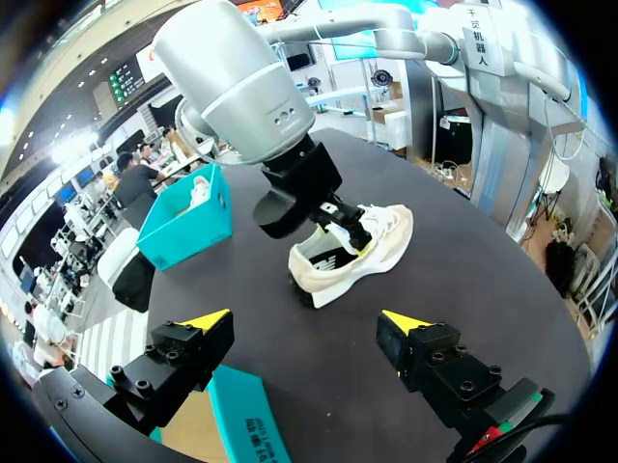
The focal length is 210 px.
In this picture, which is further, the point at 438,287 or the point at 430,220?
the point at 430,220

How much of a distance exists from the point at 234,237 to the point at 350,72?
451.0 cm

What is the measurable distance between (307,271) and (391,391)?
241 millimetres

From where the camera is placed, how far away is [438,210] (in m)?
0.448

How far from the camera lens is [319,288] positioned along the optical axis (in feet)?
1.150

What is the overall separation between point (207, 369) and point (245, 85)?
0.190m

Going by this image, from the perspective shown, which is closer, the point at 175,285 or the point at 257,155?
the point at 257,155

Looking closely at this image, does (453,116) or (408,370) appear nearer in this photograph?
(408,370)

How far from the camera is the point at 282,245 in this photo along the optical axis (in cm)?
50.2

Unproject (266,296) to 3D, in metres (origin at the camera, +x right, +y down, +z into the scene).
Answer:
(-0.083, 0.125, 0.407)

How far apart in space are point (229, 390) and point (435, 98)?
2.131 m

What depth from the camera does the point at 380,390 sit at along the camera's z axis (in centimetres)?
23.0

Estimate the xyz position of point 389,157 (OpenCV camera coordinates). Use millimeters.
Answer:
(313, -298, 686)

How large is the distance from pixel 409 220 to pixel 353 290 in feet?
0.595

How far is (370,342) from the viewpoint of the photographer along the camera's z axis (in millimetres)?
292

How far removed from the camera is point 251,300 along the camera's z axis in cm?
40.9

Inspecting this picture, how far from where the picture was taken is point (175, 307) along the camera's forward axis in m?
0.440

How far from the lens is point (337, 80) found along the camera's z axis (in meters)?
3.761

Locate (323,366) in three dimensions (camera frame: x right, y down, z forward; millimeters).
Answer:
(26, 211, 284)

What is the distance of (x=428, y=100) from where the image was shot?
144.2 cm

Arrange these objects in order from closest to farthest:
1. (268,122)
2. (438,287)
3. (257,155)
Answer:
(268,122)
(257,155)
(438,287)

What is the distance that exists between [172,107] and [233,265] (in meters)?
6.925

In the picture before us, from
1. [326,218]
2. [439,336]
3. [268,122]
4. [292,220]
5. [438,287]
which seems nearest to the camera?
[439,336]
